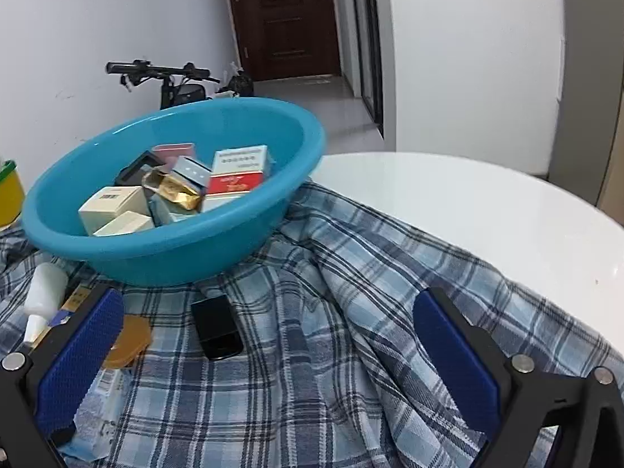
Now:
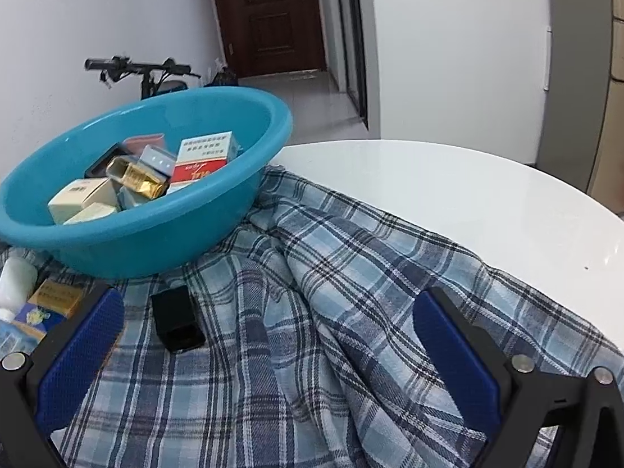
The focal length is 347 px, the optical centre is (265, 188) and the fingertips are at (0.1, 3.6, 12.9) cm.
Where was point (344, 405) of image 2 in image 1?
[378, 408]
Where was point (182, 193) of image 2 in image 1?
[225, 209]
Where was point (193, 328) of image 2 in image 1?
[233, 337]
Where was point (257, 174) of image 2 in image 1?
[295, 189]
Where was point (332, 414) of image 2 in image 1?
[368, 416]
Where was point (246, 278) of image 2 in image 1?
[284, 290]
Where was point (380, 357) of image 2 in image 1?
[411, 364]
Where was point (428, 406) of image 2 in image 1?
[453, 408]
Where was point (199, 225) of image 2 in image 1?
[237, 238]
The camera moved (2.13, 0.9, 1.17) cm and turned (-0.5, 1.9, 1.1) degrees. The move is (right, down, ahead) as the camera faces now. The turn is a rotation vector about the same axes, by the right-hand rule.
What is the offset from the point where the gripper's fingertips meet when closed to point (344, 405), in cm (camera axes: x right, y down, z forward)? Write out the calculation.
Same point in image 1: (378, 408)
Lens distortion: too large to triangulate
Depth: about 15.9 cm
Right of the camera: about 4.3 cm
Down from the camera: about 11.9 cm
From the fingertips = (right, down, depth) - fingertips = (4.3, 11.9, 15.9) - (0.1, 3.6, 12.9) = (4.2, 8.3, 3.0) cm
Between the fingers? no
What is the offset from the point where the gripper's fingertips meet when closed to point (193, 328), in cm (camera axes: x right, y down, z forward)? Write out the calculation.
Same point in image 1: (233, 337)
Lens distortion: too large to triangulate
Depth: about 21.7 cm
Right of the camera: about -4.9 cm
Down from the camera: about 9.5 cm
From the fingertips = (right, down, depth) - fingertips = (-4.9, 9.5, 21.7) - (0.1, 3.6, 12.9) = (-5.0, 5.9, 8.8) cm
Between the fingers? no
